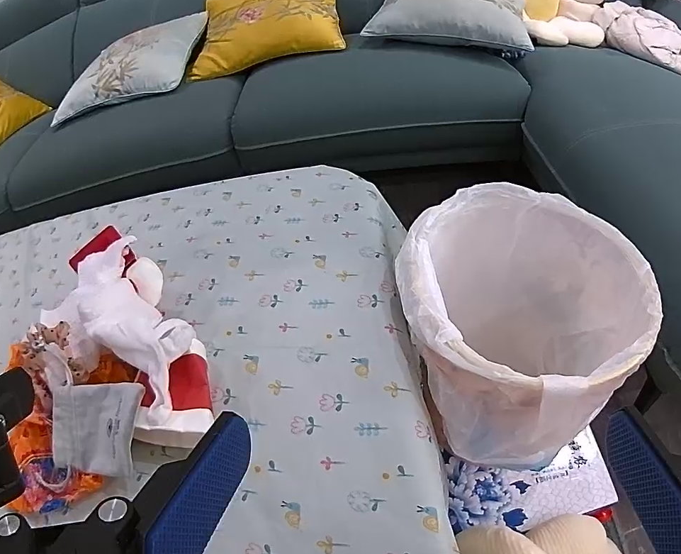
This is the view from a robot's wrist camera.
In the actual world, the spot at 594,174 is how far from the spot at 580,115, in centimetres?
17.9
In the actual world, the spot at 563,464 is how far from the spot at 122,209, in centimetres?
69.9
In the actual world, the spot at 220,306 is how far from the spot at 198,7, in centimetres?
124.3
Give the depth of the spot at 122,209 relative to the camera. [centimetres]
58.5
please estimate depth for the spot at 198,7
[centimetres]
119.7
please estimate depth for the spot at 290,20
[centimetres]
99.9
Given the spot at 594,174 and the spot at 563,464, return the one farther from the camera.
spot at 594,174
